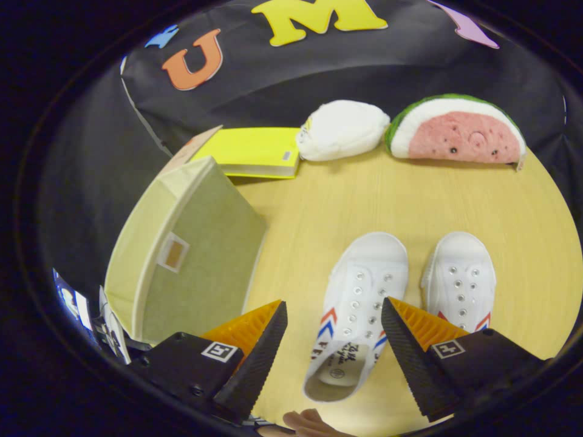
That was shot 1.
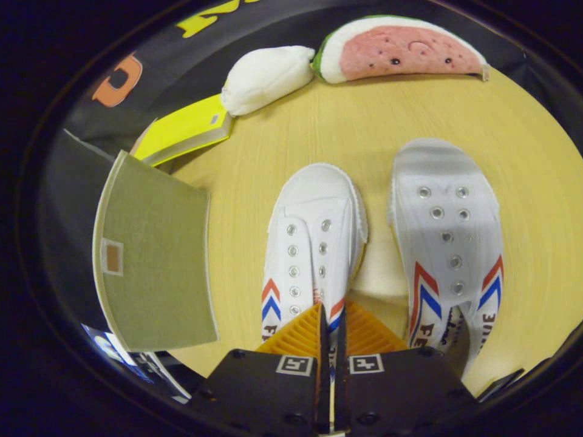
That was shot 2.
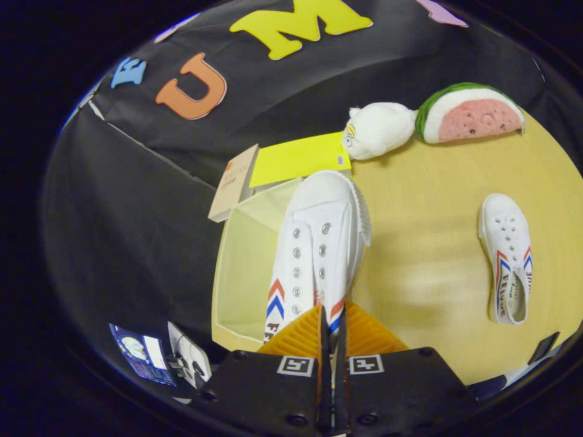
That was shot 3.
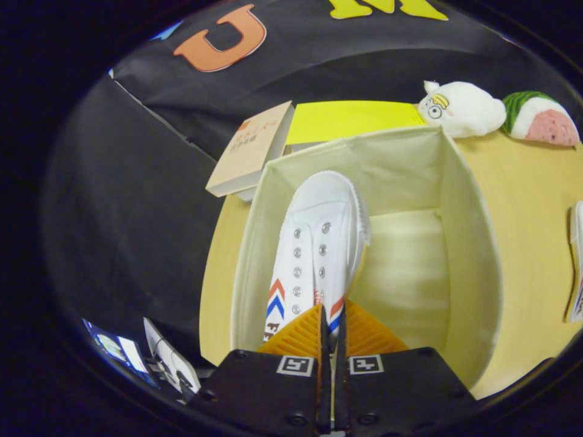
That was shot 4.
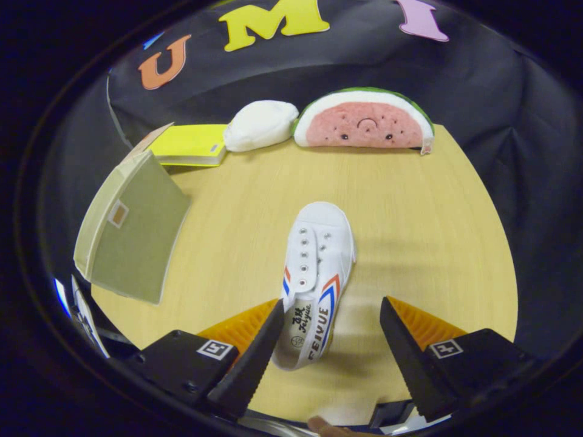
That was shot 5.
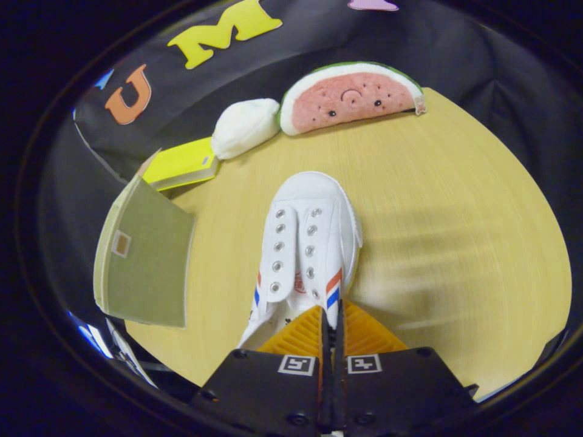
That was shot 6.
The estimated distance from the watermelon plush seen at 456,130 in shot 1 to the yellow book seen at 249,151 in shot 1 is 16.4 inches.
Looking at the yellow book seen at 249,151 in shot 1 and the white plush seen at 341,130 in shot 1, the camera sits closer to the white plush.
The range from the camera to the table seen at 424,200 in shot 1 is 10.0 inches.
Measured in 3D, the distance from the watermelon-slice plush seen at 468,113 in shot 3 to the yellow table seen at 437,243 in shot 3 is 12.7 inches.
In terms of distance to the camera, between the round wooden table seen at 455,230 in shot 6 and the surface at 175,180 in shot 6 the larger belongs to the surface at 175,180 in shot 6.
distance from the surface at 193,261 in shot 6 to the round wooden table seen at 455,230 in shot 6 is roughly 15.9 inches
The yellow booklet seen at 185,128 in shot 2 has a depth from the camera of 12.8 inches.
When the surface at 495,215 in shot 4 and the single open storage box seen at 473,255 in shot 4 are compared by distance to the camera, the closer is the single open storage box seen at 473,255 in shot 4.
